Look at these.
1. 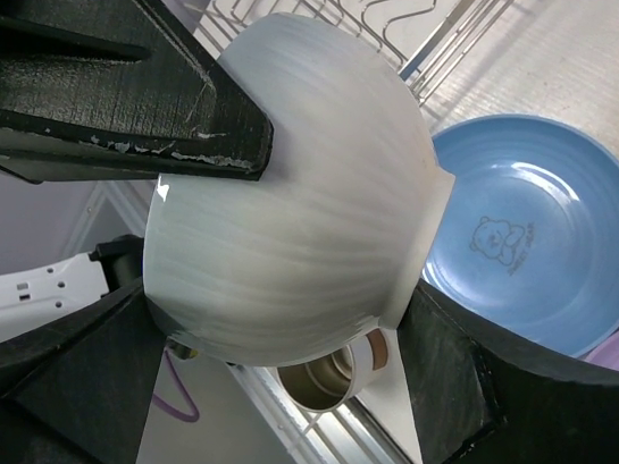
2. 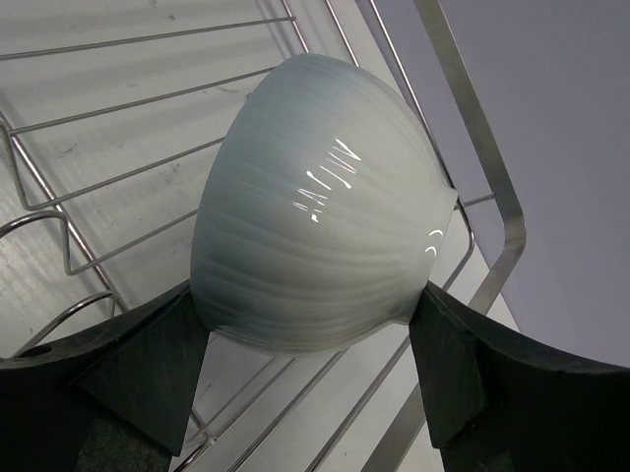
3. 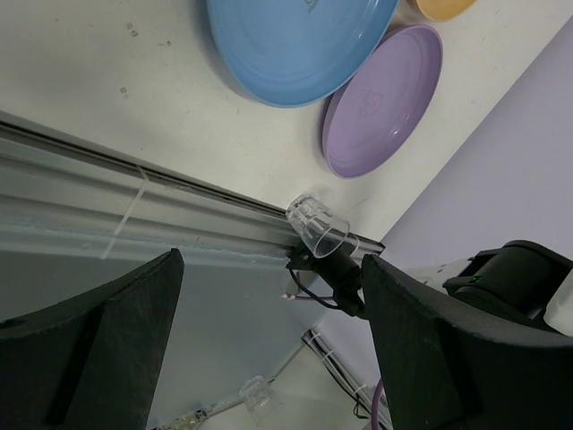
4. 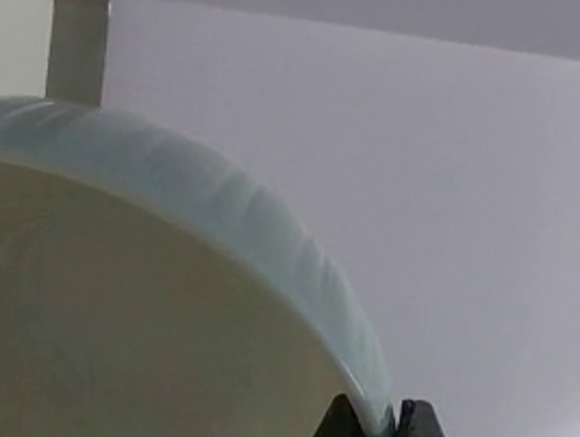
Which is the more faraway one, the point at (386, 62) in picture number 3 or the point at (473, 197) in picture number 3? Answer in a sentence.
Of the point at (386, 62) in picture number 3 and the point at (473, 197) in picture number 3, the one sitting further away is the point at (473, 197) in picture number 3.
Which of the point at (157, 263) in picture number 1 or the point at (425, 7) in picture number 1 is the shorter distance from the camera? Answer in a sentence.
Comparing the point at (157, 263) in picture number 1 and the point at (425, 7) in picture number 1, the smaller distance from the camera belongs to the point at (157, 263) in picture number 1.
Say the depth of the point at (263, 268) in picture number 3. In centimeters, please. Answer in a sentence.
The depth of the point at (263, 268) in picture number 3 is 54.4 centimetres.
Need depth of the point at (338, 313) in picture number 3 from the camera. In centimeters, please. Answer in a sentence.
The point at (338, 313) in picture number 3 is at a depth of 92.0 centimetres.
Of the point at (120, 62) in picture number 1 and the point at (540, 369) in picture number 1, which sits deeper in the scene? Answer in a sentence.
In terms of distance to the camera, between the point at (120, 62) in picture number 1 and the point at (540, 369) in picture number 1 the larger belongs to the point at (120, 62) in picture number 1.
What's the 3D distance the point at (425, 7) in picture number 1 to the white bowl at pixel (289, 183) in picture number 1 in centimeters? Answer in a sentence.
Going straight from the point at (425, 7) in picture number 1 to the white bowl at pixel (289, 183) in picture number 1 covers 39.7 centimetres.
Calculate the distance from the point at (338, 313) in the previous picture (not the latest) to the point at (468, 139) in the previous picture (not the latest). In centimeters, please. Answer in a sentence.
The segment joining the point at (338, 313) in the previous picture (not the latest) and the point at (468, 139) in the previous picture (not the latest) has a length of 53.3 centimetres.
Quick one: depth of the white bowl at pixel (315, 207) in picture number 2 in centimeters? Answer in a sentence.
The depth of the white bowl at pixel (315, 207) in picture number 2 is 9.4 centimetres.
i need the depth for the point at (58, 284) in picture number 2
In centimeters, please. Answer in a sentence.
The camera is separated from the point at (58, 284) in picture number 2 by 17.3 centimetres.
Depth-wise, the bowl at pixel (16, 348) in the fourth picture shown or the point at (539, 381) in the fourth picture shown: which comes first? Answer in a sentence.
Looking at the bowl at pixel (16, 348) in the fourth picture shown and the point at (539, 381) in the fourth picture shown, what sits nearer the lens is the bowl at pixel (16, 348) in the fourth picture shown.
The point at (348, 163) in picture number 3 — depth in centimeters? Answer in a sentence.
Measured from the camera, the point at (348, 163) in picture number 3 is 48.7 centimetres away.
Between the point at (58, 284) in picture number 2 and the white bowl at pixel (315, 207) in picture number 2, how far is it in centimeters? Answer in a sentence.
Between the white bowl at pixel (315, 207) in picture number 2 and the point at (58, 284) in picture number 2, the distance is 14.5 centimetres.
